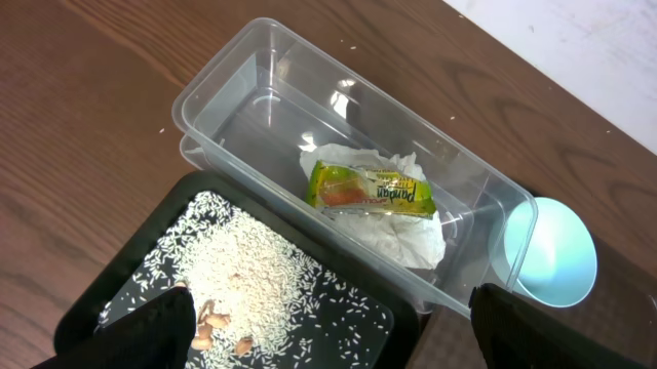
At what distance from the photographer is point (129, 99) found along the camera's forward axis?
1.187 ft

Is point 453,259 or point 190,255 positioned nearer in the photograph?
point 190,255

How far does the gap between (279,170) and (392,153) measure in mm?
133

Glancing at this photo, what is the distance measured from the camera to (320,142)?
0.394m

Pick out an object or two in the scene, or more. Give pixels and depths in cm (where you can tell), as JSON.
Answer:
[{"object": "wrapper", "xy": [372, 192], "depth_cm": 34.8}, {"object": "napkin", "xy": [404, 231], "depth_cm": 35.6}, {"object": "clear tub", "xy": [222, 71]}]

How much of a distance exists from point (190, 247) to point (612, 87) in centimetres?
59.9

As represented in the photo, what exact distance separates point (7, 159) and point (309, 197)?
0.296m

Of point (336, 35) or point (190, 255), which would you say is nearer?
point (190, 255)

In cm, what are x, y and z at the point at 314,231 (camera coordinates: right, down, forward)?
(-1.7, 4.8, 35.0)

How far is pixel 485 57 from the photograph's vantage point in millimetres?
492

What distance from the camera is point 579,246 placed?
1.263ft

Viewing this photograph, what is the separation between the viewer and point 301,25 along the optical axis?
1.436ft

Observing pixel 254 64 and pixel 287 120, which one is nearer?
pixel 254 64

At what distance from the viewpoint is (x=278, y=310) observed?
0.336 meters

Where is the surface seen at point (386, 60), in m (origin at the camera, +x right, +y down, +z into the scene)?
(0.075, -0.169, 0.451)

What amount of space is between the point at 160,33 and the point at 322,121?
0.717 feet

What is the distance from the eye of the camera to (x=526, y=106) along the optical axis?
1.589 ft

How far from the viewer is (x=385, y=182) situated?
35.3cm
